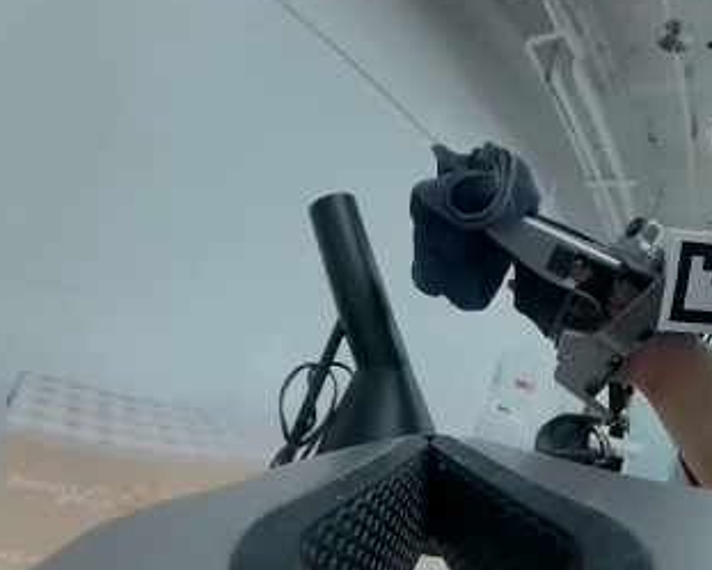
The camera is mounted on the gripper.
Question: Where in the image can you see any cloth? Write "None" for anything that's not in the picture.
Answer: 463,225

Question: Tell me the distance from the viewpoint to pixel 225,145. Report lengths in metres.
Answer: 1.075 m

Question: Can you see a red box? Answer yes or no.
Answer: no

